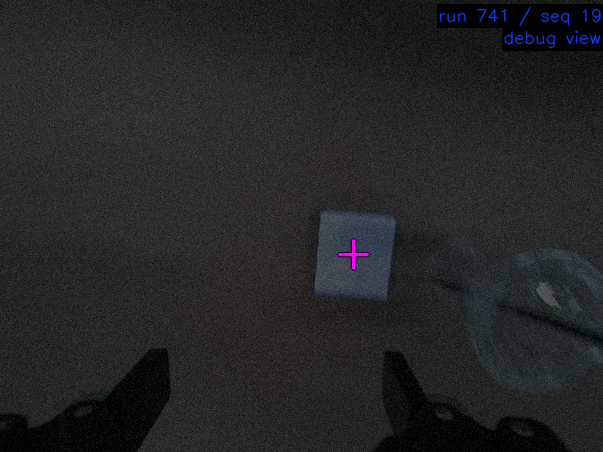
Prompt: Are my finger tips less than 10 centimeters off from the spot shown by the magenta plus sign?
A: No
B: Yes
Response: A: No

